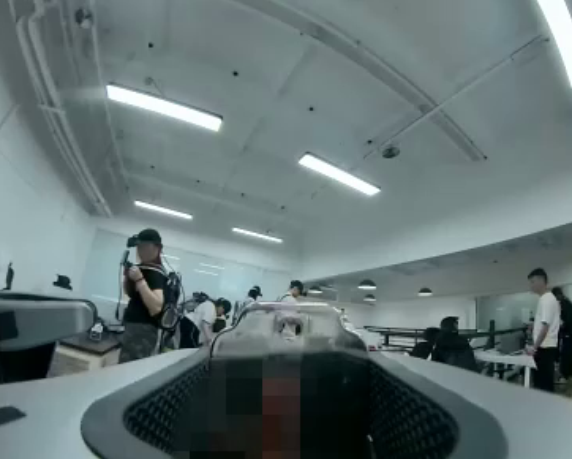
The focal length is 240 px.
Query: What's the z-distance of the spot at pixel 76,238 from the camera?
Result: About 406.7 cm.
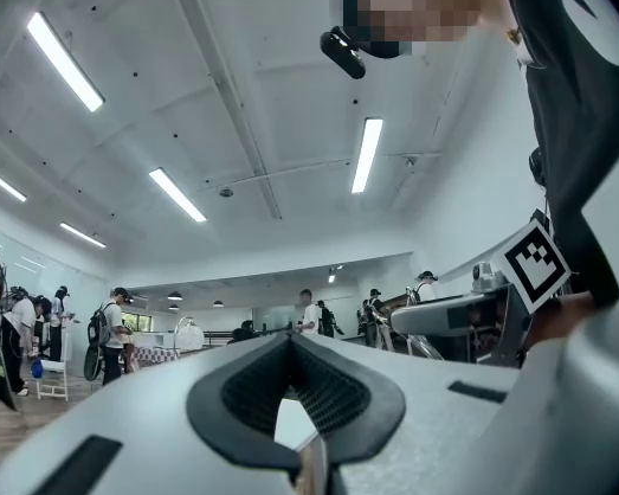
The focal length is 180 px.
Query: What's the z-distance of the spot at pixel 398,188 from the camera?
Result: About 324.0 cm.
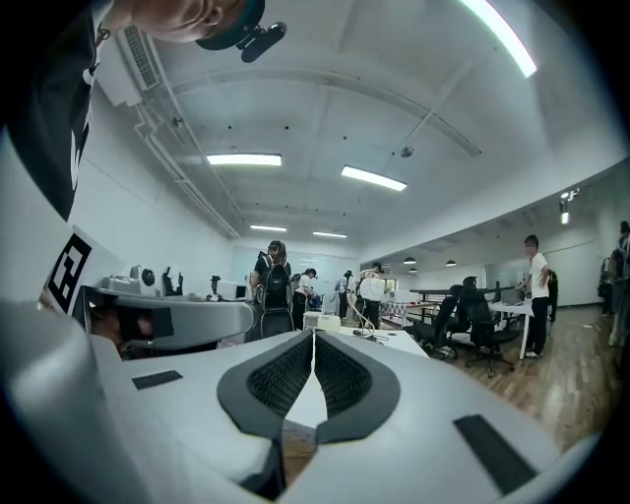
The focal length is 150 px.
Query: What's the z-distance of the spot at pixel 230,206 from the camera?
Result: About 445.7 cm.
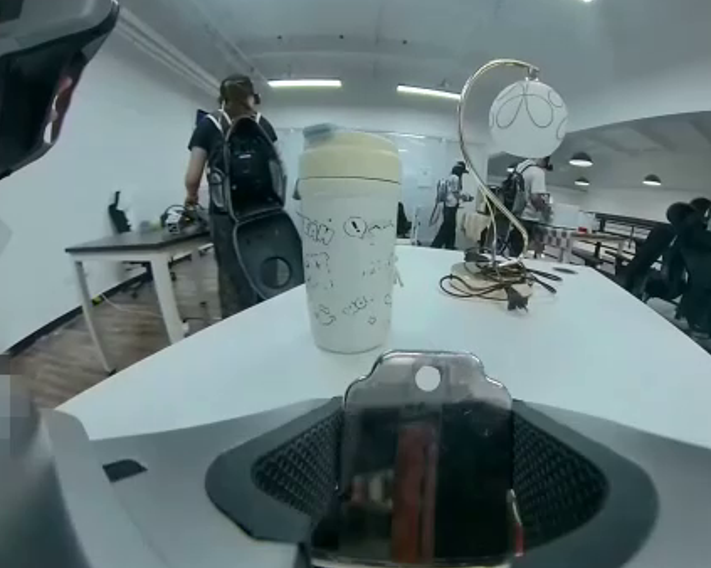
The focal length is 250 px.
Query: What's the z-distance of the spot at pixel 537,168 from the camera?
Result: About 182.0 cm.
